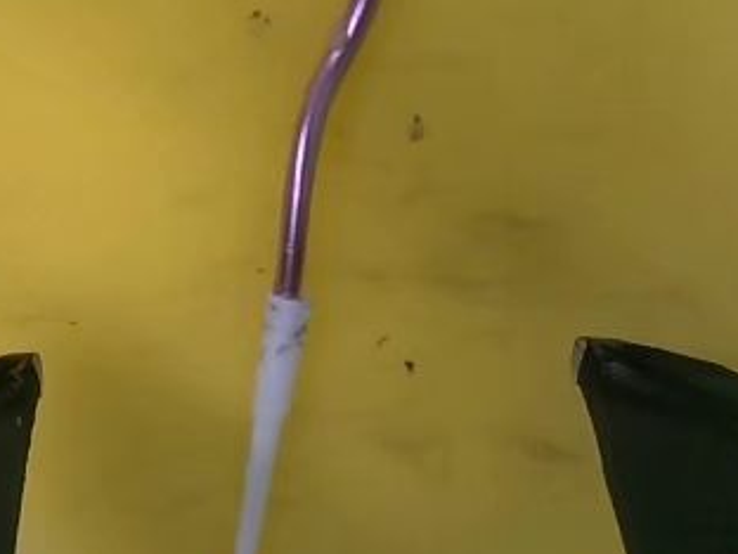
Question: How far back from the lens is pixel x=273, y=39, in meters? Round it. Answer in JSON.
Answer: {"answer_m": 0.10}

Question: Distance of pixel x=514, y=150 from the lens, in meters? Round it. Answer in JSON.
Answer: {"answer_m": 0.11}

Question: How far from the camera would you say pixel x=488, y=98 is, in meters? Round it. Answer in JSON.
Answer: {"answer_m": 0.10}

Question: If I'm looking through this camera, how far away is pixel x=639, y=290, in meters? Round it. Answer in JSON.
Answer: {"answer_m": 0.11}

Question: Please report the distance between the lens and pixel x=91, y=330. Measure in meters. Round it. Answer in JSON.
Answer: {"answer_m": 0.11}

